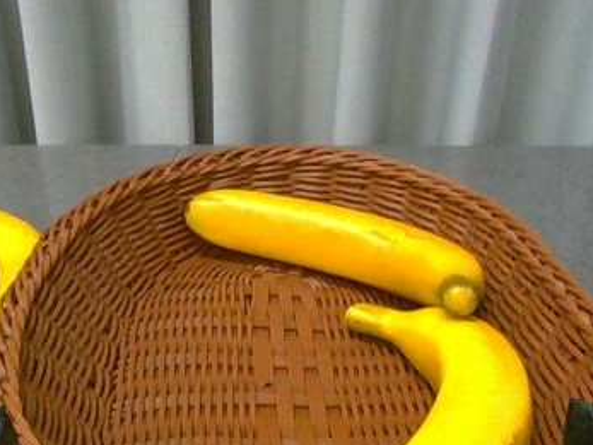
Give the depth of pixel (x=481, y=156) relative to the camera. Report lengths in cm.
66.4 cm.
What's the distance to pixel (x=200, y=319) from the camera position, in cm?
37.4 cm.
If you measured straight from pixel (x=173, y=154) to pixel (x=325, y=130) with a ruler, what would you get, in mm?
156 mm.
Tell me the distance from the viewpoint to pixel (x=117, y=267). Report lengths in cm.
37.2 cm.
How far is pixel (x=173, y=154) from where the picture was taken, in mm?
641 mm.
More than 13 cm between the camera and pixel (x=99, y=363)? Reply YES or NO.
YES.
